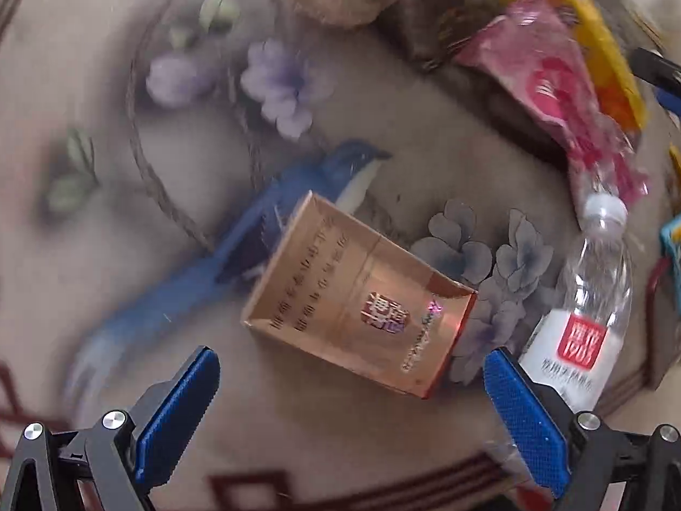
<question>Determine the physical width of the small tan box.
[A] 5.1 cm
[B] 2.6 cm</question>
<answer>A</answer>
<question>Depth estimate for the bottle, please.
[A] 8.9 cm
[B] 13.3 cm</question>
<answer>B</answer>
